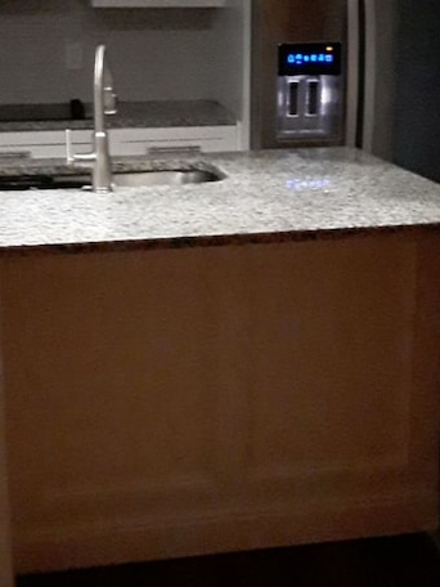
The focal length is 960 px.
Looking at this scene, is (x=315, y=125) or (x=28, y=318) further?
(x=315, y=125)

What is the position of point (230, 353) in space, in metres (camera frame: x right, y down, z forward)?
(0.03, 0.14, 2.38)

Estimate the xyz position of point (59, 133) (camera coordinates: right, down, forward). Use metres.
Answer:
(-0.66, -0.66, 3.94)

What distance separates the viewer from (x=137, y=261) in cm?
225

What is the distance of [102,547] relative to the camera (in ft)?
7.97

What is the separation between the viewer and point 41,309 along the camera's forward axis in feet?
7.37

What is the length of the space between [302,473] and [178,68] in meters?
2.56

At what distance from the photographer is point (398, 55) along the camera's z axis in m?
3.90

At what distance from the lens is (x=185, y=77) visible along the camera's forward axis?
4.54 metres

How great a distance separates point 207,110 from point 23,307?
2269mm

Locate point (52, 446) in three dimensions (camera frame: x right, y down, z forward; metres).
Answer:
(-0.40, 0.36, 2.34)

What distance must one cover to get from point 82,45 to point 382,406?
2613 millimetres

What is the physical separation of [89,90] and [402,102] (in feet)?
4.85

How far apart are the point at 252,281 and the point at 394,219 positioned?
0.41 meters

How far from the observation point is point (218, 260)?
7.53ft

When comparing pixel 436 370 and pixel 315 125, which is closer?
pixel 436 370

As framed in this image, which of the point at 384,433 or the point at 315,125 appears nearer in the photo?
the point at 384,433

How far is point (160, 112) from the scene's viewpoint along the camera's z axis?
167 inches

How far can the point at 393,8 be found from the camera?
3819 millimetres

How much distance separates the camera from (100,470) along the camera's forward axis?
239 centimetres

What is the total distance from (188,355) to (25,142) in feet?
6.11
